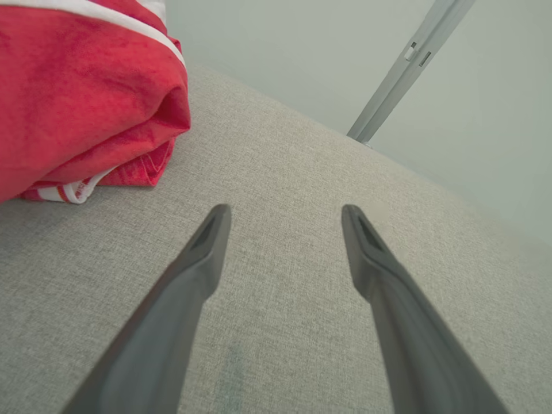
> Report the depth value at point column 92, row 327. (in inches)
About 5.8 in.
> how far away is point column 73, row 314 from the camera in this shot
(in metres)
Around 0.146 m.
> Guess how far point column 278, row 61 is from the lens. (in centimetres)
It's roughly 65.7 cm from the lens.
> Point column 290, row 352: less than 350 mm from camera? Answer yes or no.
Yes.
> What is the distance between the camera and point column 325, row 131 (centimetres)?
Somewhere near 41.1 cm.
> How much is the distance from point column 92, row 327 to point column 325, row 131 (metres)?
Around 0.359 m.
